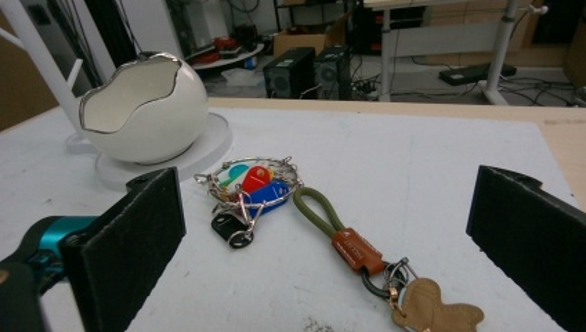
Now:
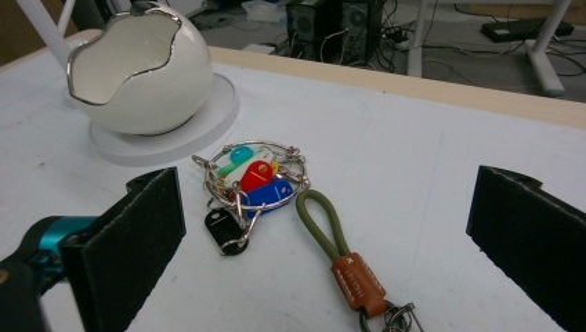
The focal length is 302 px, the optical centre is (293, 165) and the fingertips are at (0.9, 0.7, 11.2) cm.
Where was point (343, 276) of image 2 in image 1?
[343, 246]
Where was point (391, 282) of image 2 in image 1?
[386, 249]
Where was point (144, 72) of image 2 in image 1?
[152, 101]
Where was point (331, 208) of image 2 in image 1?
[324, 199]
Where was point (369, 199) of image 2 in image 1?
[357, 190]
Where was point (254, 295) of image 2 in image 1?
[264, 276]
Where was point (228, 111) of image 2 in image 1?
[223, 138]
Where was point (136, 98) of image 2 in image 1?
[143, 126]
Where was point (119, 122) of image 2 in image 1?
[126, 150]
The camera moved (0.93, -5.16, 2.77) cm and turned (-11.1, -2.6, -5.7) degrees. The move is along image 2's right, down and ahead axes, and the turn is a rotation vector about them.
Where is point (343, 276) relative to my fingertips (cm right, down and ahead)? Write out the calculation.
Match in image 1: (343, 246)
Lens distortion: small
With the camera's turn undone = (343, 246) rotated by (11.1, 2.6, 5.7) degrees = (350, 191)
Parallax in y = 191 - 276 = -85 px
Pixels from centre = 191 - 165 = 26 px
Depth = (focal length * move down - pixels from centre * move ahead) / parallax = (302 * (-5.16) - 26 * 2.77) / (-85) = (-1558.32 - 72.02) / (-85) = -1630.34 / (-85) = 19.2 cm
Right of the camera = (x - centre x) * depth / focal length = (343 - 293) * 19.2 / 302 = 3.2 cm
Down from the camera = (y - centre y) * depth / focal length = (276 - 165) * 19.2 / 302 = 7.1 cm
From the fingertips = (right, down, depth) - fingertips = (3.2, 7.1, 19.2) - (0.9, 0.7, 11.2) = (2.3, 6.4, 8.0) cm
Between the fingers? no
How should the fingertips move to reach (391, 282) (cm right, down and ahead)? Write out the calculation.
Match in image 1: (386, 249)
Lens distortion: small
With the camera's turn undone = (386, 249) rotated by (11.1, 2.6, 5.7) degrees = (392, 198)
Parallax in y = 198 - 282 = -84 px
Pixels from centre = 198 - 165 = 33 px
Depth = (focal length * move down - pixels from centre * move ahead) / parallax = (302 * (-5.16) - 33 * 2.77) / (-84) = (-1558.32 - 91.41) / (-84) = -1649.73 / (-84) = 19.6 cm
Right of the camera ~ 6.5 cm
Down from the camera ~ 7.7 cm
From the fingertips = (right, down, depth) - fingertips = (6.5, 7.7, 19.6) - (0.9, 0.7, 11.2) = (5.6, 7.0, 8.4) cm
Between the fingers? no
